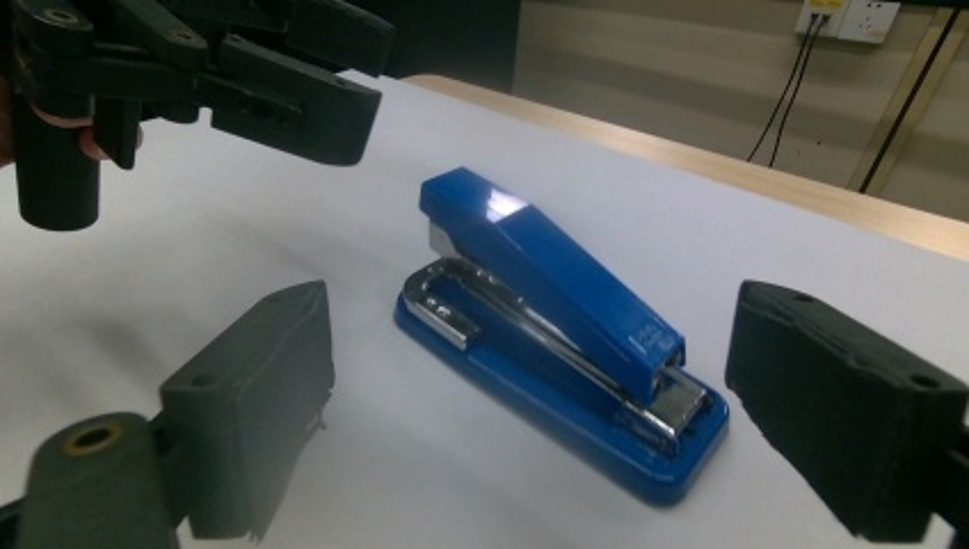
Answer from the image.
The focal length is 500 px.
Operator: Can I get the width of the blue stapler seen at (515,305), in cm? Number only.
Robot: 5.9
